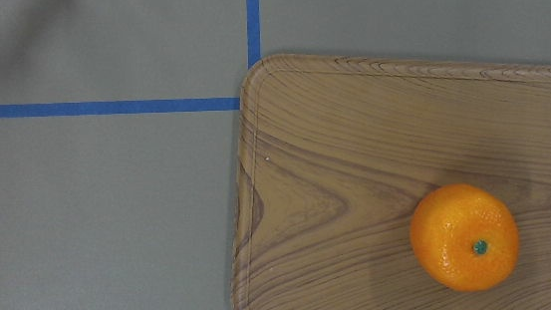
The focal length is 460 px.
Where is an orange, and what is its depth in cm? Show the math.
Position in the image: (463, 231)
Edges: (411, 237), (517, 237)
Size in pixels = 517 - 411 = 106 px
Physical size ≈ 7.1 cm
Distance from the camera = focal length * physical size / size in pixels = 460 * 7.1 / 106 = 30.8 cm
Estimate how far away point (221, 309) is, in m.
0.35
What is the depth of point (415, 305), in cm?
35.7
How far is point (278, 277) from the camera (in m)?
0.35
